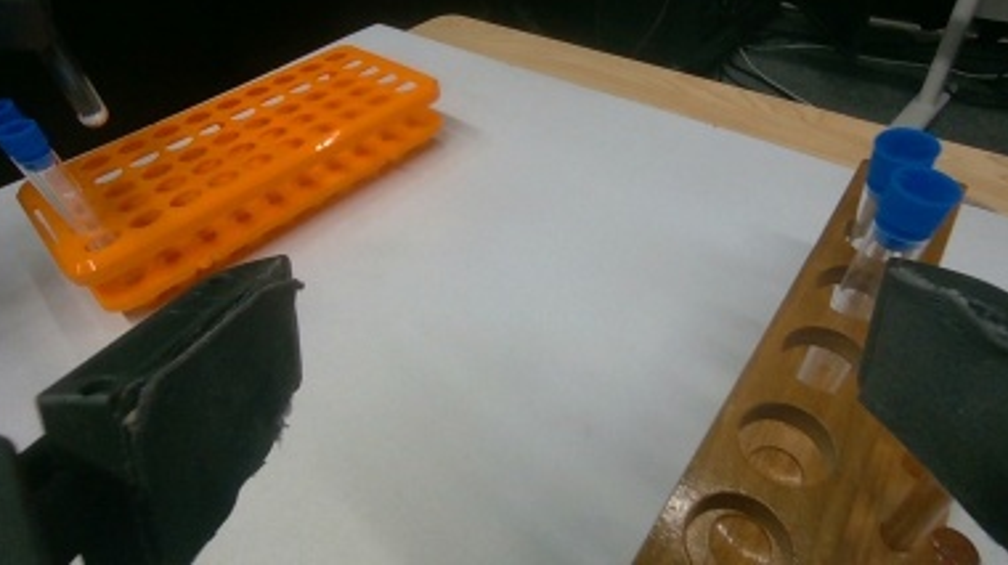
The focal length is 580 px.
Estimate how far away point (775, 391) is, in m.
0.152
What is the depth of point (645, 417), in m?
0.245
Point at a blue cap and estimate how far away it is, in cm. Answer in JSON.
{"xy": [905, 147], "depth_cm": 16.2}
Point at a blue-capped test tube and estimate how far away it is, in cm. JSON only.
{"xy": [9, 128], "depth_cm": 25.3}
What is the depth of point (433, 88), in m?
0.395
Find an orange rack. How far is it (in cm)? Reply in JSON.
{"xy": [213, 176], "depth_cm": 33.4}
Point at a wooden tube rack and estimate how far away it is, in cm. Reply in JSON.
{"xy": [802, 489], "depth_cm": 13.3}
